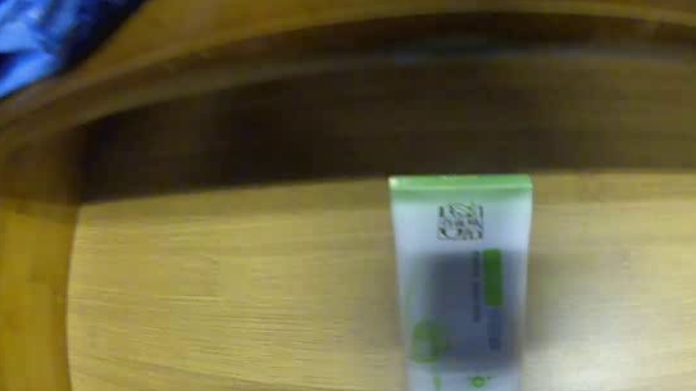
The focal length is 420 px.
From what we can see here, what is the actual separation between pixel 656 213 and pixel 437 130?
10.2cm

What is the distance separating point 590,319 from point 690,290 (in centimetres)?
4.6

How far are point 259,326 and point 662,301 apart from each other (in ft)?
0.55

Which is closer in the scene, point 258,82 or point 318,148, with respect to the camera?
point 318,148

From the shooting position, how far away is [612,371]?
4.69 inches

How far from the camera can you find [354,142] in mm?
185

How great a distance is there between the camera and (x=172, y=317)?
0.18 m

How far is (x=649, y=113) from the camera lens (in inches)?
6.03

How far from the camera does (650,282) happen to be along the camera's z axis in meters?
0.13

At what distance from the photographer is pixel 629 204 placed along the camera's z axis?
0.468 ft

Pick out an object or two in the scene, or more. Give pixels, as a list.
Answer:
- white tube (462, 337)
- opened drawer (3, 326)

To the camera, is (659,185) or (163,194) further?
(163,194)

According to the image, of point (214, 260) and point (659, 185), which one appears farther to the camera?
point (214, 260)

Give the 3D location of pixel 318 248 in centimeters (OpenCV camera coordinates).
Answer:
(-1.3, 2.5, 17.5)

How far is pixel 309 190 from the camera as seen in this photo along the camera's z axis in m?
0.18

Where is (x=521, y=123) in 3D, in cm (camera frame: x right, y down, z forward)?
(7.2, -3.7, 16.7)

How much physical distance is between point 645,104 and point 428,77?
0.10m

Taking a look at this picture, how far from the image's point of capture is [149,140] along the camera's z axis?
0.23 m
